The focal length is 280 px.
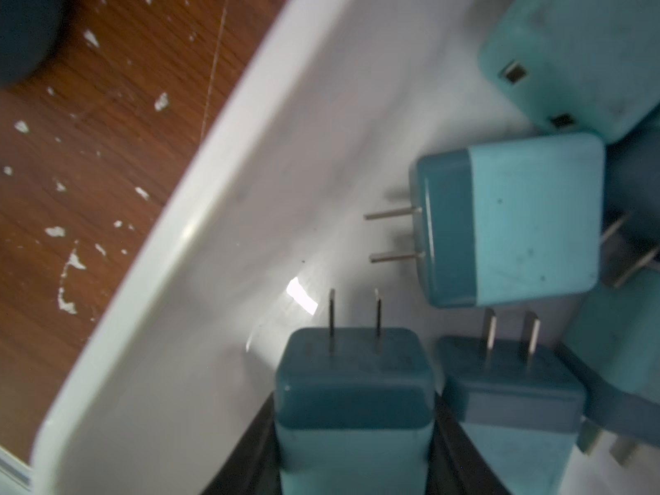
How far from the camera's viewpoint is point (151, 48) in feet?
0.331

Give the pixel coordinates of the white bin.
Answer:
(192,256)

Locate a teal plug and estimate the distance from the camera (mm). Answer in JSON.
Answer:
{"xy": [352, 385], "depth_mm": 67}

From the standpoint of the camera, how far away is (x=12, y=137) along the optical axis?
0.380 feet

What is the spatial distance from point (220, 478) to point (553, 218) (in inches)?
3.84

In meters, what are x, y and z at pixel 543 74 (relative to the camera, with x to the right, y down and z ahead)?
(0.050, -0.038, 0.064)

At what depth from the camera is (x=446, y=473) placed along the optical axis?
0.068 meters

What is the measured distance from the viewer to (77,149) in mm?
113

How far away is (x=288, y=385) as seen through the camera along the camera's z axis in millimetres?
68

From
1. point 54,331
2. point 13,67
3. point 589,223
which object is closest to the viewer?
point 589,223

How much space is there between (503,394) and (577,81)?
76 mm

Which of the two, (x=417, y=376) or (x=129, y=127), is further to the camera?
(x=129, y=127)

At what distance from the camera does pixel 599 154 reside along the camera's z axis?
62 mm

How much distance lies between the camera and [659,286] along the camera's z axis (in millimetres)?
69

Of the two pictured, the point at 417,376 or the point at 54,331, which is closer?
the point at 417,376

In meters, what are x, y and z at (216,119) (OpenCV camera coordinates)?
(-0.041, -0.043, 0.102)

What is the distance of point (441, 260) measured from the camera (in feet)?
0.232

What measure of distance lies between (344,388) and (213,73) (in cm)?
10.5

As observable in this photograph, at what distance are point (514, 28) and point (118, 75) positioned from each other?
0.419 ft
